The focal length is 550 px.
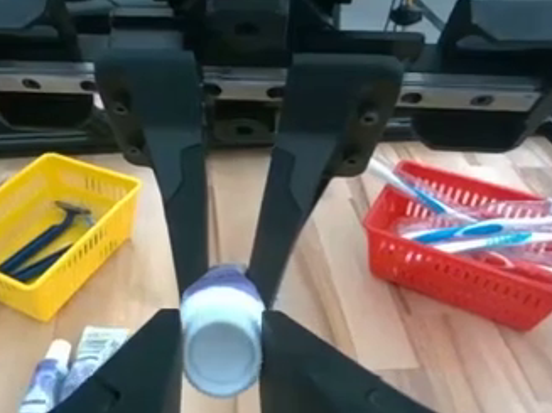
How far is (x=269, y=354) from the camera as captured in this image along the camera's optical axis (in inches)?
3.66

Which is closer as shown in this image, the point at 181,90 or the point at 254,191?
the point at 181,90

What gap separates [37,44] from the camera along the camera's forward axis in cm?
16.4

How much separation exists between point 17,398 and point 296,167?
31.1cm

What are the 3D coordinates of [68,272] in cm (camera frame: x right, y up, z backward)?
(-16.2, -5.1, -40.6)

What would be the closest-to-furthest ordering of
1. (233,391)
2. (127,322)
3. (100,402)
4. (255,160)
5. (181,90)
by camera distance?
1. (100,402)
2. (233,391)
3. (181,90)
4. (127,322)
5. (255,160)

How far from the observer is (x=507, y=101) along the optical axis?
180mm

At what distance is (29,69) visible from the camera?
168 millimetres

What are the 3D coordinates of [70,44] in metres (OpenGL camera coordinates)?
(-0.065, 0.051, -0.166)

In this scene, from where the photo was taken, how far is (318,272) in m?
0.484

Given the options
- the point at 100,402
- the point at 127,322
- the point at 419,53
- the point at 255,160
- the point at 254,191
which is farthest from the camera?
the point at 255,160

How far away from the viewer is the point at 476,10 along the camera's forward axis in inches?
6.28

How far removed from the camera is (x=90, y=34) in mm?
172

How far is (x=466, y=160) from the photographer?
25.20 inches

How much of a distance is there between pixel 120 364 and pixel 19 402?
0.339 meters

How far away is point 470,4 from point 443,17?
11.847ft

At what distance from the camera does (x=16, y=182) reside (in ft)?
1.515

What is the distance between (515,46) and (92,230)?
34.1 cm

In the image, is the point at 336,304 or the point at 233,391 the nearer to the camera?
the point at 233,391

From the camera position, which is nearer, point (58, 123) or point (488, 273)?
point (58, 123)

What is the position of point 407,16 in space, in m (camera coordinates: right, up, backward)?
(0.263, 0.393, -1.220)

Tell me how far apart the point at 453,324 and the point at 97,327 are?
279mm

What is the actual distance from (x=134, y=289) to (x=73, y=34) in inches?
12.26
